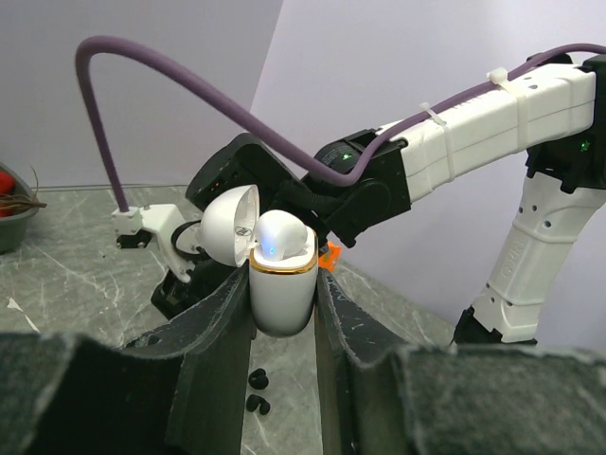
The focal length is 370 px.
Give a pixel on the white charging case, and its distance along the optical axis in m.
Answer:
(281,303), 0.116 m

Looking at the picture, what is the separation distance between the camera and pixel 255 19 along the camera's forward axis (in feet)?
2.89

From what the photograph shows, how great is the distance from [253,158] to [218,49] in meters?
0.70

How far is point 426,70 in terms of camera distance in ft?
2.46

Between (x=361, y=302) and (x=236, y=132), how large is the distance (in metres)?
0.59

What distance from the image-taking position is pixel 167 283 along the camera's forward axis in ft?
1.04

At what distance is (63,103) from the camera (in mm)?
662

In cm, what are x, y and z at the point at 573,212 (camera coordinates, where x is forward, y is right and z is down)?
(36.8, 27.2, -1.7)

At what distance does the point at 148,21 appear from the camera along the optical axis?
2.295 feet

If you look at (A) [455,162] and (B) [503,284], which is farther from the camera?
(B) [503,284]

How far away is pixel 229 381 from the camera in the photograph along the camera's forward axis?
9.2 cm

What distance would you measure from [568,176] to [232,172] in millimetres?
319

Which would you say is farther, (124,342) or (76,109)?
(76,109)

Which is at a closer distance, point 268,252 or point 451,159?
point 268,252

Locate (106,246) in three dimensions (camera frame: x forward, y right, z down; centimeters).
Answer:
(58.5, -31.0, 2.7)

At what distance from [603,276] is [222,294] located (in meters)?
0.77

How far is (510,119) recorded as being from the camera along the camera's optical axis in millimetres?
302

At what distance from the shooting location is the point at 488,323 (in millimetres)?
446
